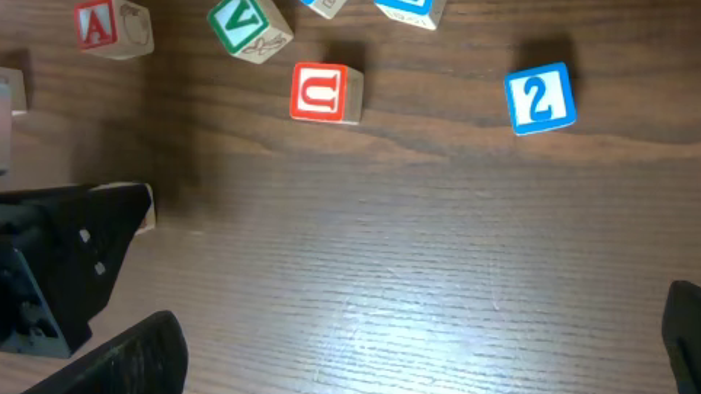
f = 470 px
[request] What's the left-right and up-down distance between where the gripper is pointing and the block near column 108, row 26?
Options: left by 18 cm and up by 3 cm | right by 18 cm and up by 3 cm | left by 18 cm and down by 3 cm | right by 18 cm and down by 3 cm
[reply] left by 18 cm and up by 3 cm
[request] How far forward, along the gripper's axis, is the block near column 108, row 26 from the tips of the jaws?
Options: 21 cm | 43 cm
[reply] 21 cm
